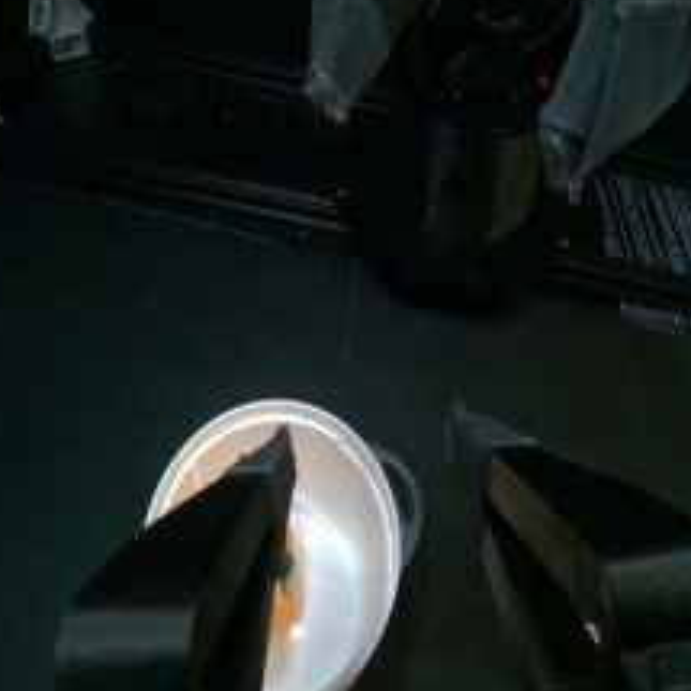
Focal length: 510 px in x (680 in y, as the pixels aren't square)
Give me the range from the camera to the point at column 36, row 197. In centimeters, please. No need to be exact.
45cm

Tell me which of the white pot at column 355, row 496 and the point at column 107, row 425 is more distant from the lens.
the point at column 107, row 425

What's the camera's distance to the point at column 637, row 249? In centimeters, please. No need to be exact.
49cm

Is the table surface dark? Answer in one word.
Yes

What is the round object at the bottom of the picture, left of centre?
It is a pot with a pale inside and a dark handle.

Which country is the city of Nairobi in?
Nairobi is in Kenya.

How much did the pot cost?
I can't tell the price of the pot from the photo.

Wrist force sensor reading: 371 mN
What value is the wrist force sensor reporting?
The wrist force sensor is reporting 371 mN.

